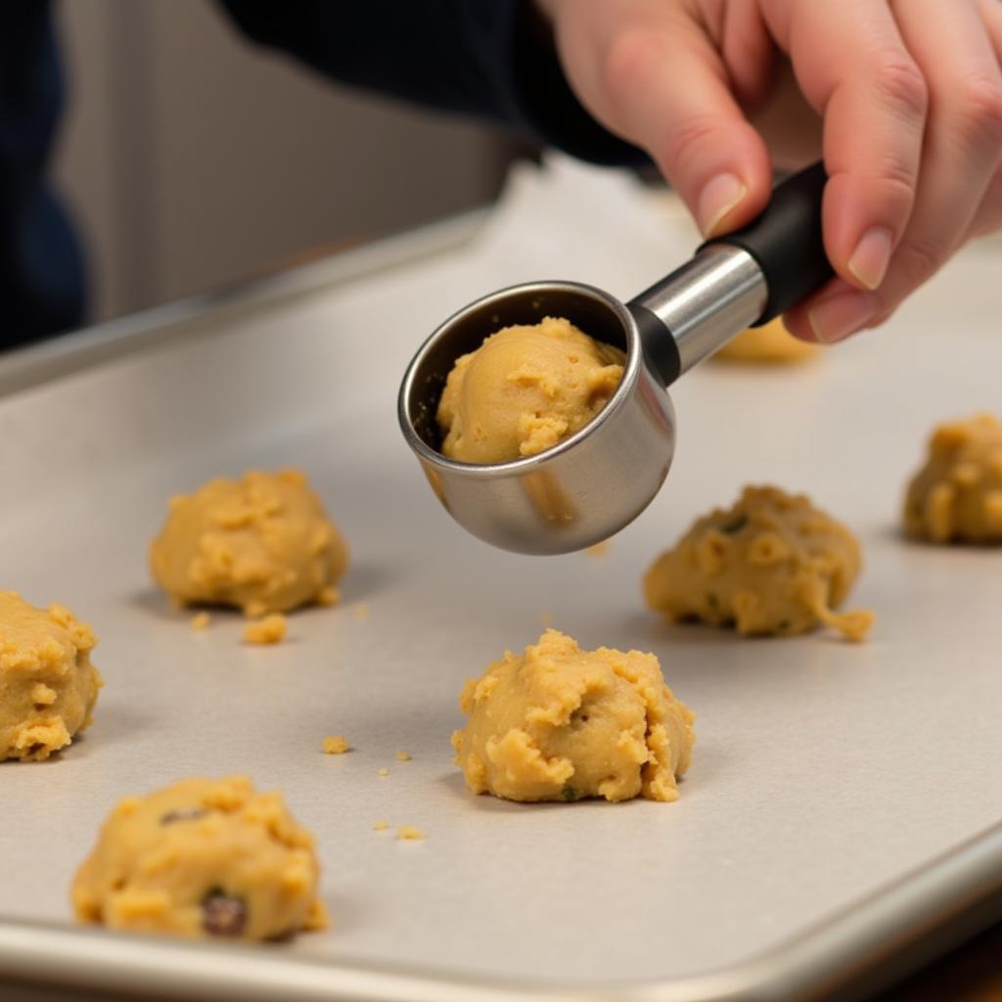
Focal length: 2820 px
<question>Kindly provide the distance between the stainless steel scoop at 639,402 and the raw cookie dough at 203,866. [centimetres] A rough figure will do.</question>
<answer>13 centimeters.</answer>
<question>What's the distance from my viewpoint to the raw cookie dough at 203,866? [centimetres] A rough figure will do.</question>
<answer>44 centimeters.</answer>
<question>How far is the stainless steel scoop at 639,402 from where the picture was taken? [centimetres] A rough figure will do.</question>
<answer>52 centimeters.</answer>
<question>Depth comparison between the surface at 543,79 and the surface at 675,57: which is farther?</question>
<answer>The surface at 543,79.</answer>
